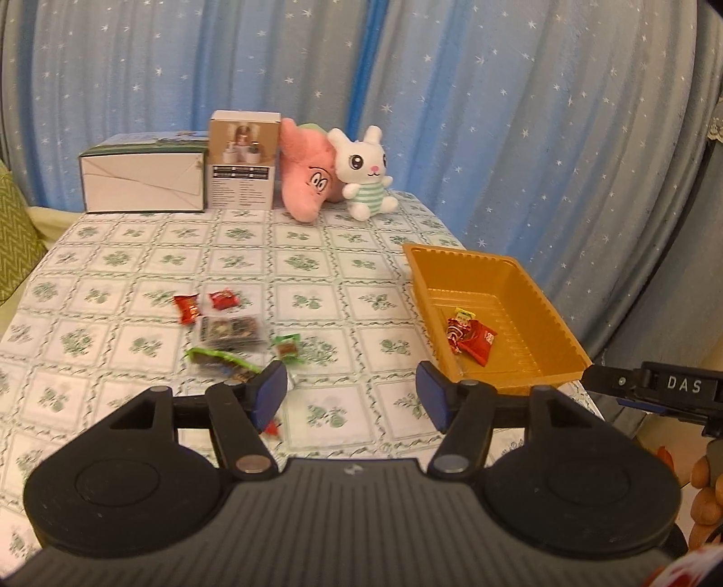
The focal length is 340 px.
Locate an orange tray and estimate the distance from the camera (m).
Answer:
(556,316), 0.417 m

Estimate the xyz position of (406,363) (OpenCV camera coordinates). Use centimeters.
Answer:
(6.4, 9.3, 39.3)

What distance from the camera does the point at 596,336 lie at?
111.7cm

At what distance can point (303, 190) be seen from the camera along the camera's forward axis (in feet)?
2.03

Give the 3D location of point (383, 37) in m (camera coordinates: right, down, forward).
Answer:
(0.073, -0.585, 0.636)

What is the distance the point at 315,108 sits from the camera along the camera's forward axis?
729mm

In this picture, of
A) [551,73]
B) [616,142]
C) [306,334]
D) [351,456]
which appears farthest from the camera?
[616,142]

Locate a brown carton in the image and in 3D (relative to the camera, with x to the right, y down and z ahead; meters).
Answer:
(242, 165), at (-0.208, -0.226, 0.584)

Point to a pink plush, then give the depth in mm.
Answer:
(307, 181), 629 mm

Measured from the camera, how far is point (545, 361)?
16.08 inches

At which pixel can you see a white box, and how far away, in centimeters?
[143, 182], 52.8 centimeters

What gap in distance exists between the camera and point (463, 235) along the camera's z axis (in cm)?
102.7

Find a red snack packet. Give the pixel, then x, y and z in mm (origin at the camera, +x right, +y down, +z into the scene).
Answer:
(479, 346), at (164, 78, 413)

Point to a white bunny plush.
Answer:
(366, 174)

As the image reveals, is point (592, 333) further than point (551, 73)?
Yes

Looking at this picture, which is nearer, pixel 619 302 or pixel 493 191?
pixel 493 191

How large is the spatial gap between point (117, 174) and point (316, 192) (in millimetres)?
398

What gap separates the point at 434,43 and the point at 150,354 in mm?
846

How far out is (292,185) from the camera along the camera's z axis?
0.62 m

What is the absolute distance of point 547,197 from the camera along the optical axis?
92.5 cm

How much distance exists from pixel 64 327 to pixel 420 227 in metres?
0.67

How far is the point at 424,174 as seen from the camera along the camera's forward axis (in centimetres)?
90.8

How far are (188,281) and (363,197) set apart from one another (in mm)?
371
